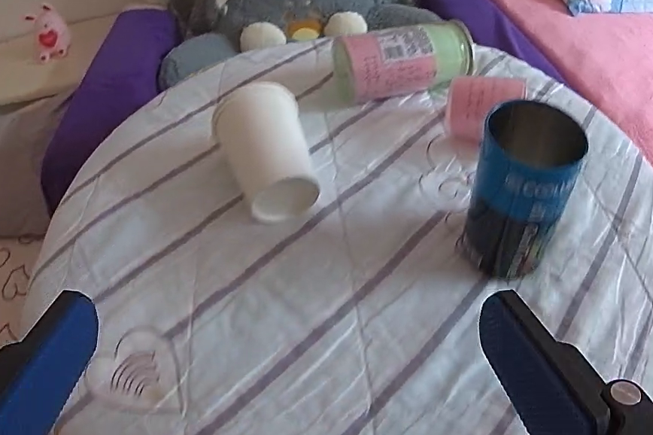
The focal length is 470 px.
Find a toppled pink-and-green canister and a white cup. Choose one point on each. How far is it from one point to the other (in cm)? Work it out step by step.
Toppled pink-and-green canister: pixel (402, 61), depth ≈ 42.1 cm
White cup: pixel (267, 155), depth ≈ 33.5 cm
Difference across the image ≈ 15.2 cm
Depth difference = 42.1 - 33.5 = 8.6 cm
Total distance = sqrt(difference across the image^2 + depth difference^2) = sqrt(15.2^2 + 8.6^2) = 17.5 cm
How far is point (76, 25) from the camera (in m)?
1.317
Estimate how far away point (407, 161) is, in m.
0.390
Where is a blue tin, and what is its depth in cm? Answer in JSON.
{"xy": [522, 193], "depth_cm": 23.7}
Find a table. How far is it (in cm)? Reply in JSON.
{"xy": [334, 418], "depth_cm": 23.6}
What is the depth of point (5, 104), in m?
1.068
